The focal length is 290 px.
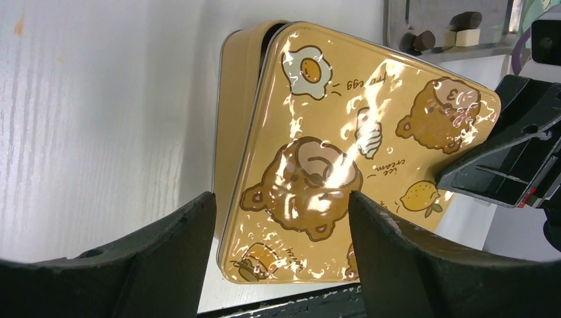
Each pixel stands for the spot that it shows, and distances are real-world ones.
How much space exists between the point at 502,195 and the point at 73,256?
1.081 feet

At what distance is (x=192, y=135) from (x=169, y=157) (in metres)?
0.024

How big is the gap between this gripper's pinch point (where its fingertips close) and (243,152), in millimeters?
44

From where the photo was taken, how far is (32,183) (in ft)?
0.559

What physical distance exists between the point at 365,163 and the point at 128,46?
6.85 inches

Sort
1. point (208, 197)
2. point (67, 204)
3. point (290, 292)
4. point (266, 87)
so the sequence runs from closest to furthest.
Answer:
point (208, 197)
point (266, 87)
point (67, 204)
point (290, 292)

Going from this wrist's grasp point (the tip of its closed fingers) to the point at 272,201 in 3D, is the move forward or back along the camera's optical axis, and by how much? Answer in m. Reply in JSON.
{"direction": "forward", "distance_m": 0.039}

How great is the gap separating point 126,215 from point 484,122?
10.75 inches

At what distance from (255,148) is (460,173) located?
159 millimetres

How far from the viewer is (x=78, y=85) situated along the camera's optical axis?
172mm

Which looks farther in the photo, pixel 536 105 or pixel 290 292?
pixel 290 292

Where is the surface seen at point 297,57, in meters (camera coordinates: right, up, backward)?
(0.007, 0.057, -0.159)

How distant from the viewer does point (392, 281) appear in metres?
0.087

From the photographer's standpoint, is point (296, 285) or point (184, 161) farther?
point (296, 285)

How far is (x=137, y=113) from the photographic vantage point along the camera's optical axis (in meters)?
0.194

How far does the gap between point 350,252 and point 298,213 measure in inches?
2.52

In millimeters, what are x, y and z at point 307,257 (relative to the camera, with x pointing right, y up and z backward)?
(17, -74, -217)

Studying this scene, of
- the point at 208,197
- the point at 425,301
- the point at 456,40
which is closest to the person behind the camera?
the point at 425,301

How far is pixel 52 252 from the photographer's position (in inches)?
7.27

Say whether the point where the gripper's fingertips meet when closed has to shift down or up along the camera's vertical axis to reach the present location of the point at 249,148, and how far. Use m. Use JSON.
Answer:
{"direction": "up", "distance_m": 0.025}

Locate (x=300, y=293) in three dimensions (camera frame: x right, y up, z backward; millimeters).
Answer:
(18, -157, -334)

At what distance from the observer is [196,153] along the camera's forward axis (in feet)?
0.733

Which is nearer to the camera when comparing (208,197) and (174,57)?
(208,197)

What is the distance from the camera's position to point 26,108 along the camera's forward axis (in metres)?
0.161

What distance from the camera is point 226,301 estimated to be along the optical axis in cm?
27.5

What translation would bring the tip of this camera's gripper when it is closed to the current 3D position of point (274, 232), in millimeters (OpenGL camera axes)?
(-5, -32, -49)

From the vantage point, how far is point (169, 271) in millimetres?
87
